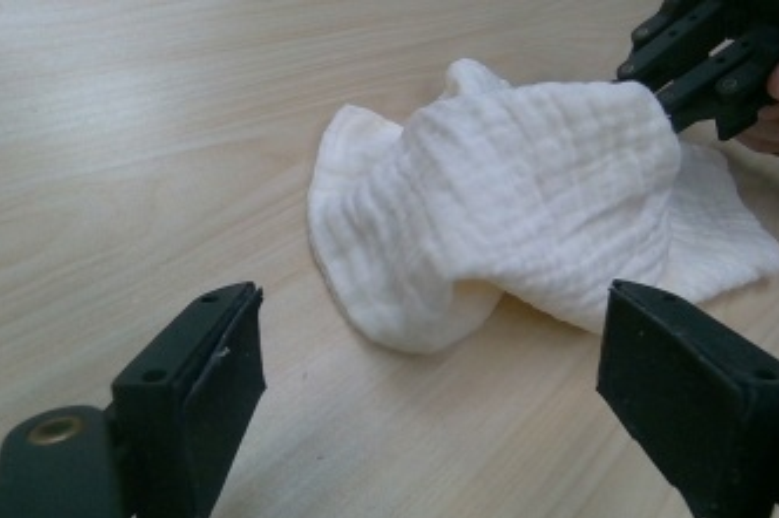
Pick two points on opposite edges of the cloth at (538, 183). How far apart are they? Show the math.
True size: about 7.4 cm
Edges: (527, 87), (554, 315)
Size in the image = sqrt((554 - 527)^2 + (315 - 87)^2) = 230 px
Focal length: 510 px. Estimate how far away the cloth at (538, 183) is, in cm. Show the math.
Distance = focal length * true size / size in the image = 510 * 7.4 / 230 = 16.4 cm
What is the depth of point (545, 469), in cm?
15.0
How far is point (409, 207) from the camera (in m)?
0.16
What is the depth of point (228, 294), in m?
0.09
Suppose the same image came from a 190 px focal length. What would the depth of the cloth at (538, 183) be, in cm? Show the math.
Distance = focal length * true size / size in the image = 190 * 7.4 / 230 = 6.1 cm
